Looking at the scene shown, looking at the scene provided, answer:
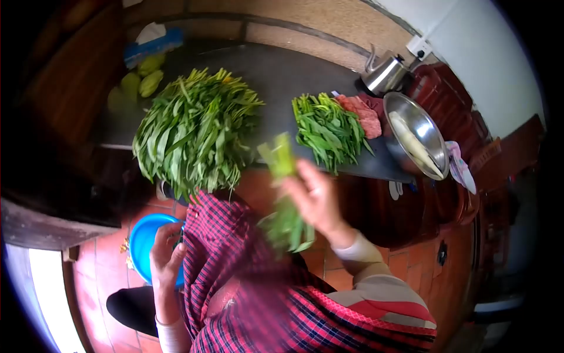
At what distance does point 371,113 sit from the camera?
1.719 feet

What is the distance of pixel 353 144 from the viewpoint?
473 millimetres

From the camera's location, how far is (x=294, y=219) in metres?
0.281

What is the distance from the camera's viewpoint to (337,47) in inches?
22.24

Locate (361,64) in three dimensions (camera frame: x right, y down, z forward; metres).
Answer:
(0.370, -0.478, 0.600)

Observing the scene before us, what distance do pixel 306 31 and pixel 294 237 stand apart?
681 mm

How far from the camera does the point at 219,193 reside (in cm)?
49.3

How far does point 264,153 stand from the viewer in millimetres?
249

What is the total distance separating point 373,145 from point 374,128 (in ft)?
0.191

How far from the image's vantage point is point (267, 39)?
1.777ft

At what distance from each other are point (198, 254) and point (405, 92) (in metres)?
0.992

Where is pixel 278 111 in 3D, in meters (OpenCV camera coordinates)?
(0.010, -0.172, 0.460)

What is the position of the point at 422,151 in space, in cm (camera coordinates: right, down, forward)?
(47.0, -7.8, 43.2)

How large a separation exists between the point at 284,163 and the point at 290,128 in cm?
22.8

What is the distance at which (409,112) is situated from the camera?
0.500 m

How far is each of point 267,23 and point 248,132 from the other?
17.54 inches

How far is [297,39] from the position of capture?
0.543m

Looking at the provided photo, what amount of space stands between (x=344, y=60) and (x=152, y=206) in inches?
44.65
